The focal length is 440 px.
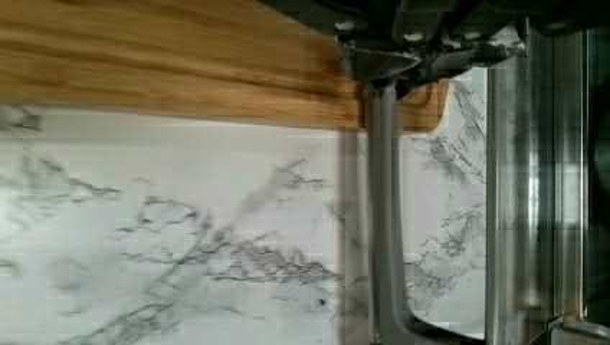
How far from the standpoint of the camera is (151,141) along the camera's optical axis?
0.186 metres

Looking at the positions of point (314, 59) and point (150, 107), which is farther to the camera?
point (314, 59)

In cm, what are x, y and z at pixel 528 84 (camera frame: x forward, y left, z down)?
(34.8, -17.0, -6.6)

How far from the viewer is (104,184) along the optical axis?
0.175 metres

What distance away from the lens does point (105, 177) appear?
0.576 ft

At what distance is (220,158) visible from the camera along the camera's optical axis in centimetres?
20.5

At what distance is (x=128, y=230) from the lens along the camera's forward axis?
0.181m

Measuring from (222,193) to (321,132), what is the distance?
66 millimetres

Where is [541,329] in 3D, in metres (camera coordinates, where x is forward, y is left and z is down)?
(0.331, -0.171, 0.121)

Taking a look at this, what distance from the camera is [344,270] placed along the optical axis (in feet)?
0.823

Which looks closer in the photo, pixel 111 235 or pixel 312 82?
pixel 111 235

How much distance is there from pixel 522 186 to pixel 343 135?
0.183m

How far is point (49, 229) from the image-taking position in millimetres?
164

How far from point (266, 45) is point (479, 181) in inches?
8.28

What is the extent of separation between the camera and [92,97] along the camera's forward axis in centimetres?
15.5

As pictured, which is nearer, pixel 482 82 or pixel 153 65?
pixel 153 65

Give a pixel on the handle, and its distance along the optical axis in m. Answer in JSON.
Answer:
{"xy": [386, 216], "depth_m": 0.220}

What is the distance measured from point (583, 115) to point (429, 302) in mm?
180
